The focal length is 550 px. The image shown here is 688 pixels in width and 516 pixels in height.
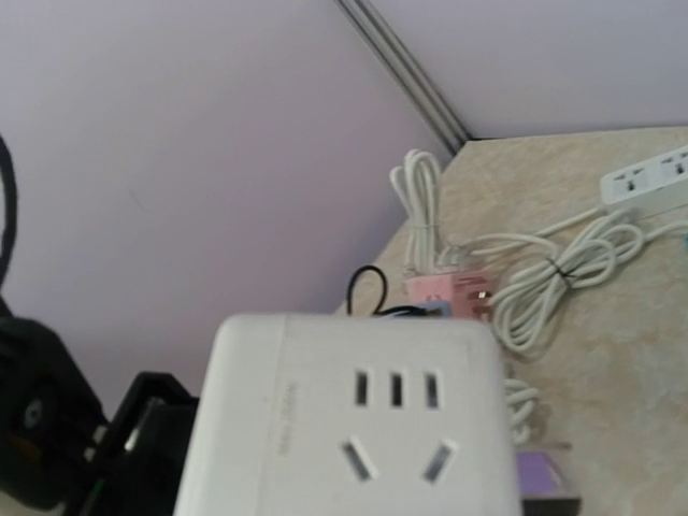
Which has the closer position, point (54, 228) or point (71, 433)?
point (71, 433)

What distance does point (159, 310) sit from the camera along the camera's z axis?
67.3 centimetres

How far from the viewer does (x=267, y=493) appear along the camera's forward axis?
78mm

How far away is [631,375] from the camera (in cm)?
39.5

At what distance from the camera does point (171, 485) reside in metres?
0.169

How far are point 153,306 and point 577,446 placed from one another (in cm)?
50.9

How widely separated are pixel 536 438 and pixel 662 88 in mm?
400

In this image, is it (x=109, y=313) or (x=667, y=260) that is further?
(x=109, y=313)

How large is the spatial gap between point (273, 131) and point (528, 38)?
34.9 centimetres

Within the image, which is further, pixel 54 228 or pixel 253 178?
pixel 253 178

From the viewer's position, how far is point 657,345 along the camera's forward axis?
397mm

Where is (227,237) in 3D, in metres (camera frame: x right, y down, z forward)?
(-0.146, -0.028, 0.710)

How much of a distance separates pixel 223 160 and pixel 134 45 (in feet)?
0.598

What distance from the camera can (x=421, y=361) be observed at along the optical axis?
3.79 inches

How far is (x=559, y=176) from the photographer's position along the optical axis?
0.627m

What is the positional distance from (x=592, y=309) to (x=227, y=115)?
0.494 metres

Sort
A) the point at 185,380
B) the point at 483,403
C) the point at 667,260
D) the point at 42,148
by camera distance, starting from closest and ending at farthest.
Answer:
the point at 483,403
the point at 667,260
the point at 42,148
the point at 185,380

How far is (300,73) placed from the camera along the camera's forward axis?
0.738 meters

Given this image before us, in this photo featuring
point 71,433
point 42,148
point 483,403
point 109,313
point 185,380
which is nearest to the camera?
point 483,403

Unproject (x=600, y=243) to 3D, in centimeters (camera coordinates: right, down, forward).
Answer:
(23.8, -1.4, 47.0)

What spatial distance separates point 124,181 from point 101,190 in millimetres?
30

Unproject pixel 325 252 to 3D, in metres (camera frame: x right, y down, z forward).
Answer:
(-0.020, -0.009, 0.787)

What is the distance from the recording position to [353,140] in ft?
2.597
